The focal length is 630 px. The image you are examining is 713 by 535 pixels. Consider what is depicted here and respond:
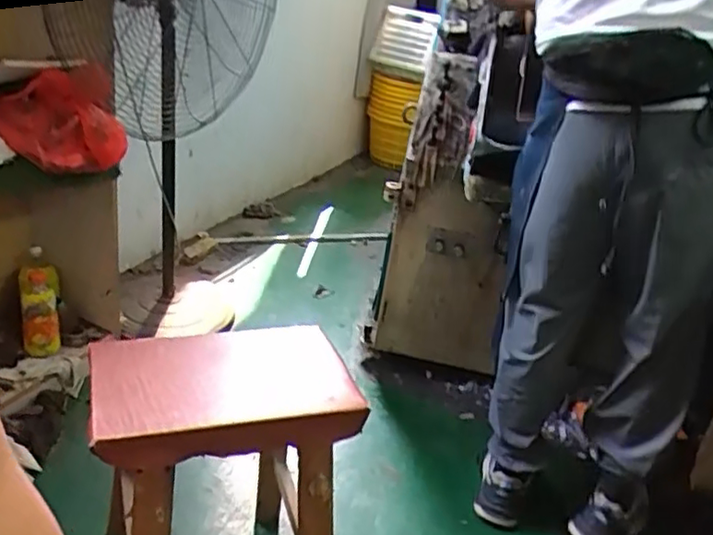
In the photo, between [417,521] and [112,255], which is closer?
[417,521]

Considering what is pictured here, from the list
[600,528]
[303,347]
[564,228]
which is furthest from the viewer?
[600,528]

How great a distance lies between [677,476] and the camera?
1.581 metres

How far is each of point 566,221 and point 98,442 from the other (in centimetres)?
85.2

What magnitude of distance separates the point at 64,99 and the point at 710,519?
1715mm

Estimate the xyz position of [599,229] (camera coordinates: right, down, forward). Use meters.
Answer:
(0.416, -0.066, 1.112)

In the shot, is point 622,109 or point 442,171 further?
point 442,171

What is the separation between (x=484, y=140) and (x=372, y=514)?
33.39 inches

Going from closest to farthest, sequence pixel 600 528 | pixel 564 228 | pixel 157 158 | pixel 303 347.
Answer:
1. pixel 303 347
2. pixel 564 228
3. pixel 600 528
4. pixel 157 158

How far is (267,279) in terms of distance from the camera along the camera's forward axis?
103.12 inches

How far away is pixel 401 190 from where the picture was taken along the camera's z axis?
1726 mm

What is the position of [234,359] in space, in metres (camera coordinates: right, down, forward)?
(-0.192, 0.144, 0.988)

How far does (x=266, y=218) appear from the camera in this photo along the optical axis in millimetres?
2942

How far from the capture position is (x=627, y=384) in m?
1.244

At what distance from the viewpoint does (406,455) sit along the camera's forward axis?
1.621 meters

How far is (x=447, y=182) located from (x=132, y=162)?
0.898 m

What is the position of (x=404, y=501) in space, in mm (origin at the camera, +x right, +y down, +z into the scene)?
(109, 537, 1462)

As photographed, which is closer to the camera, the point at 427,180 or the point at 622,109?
the point at 622,109

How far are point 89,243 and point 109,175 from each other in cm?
20.8

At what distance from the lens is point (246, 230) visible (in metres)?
2.832

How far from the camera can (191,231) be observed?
2628 mm

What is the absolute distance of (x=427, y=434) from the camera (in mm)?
1696

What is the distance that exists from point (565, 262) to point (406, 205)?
0.634 metres
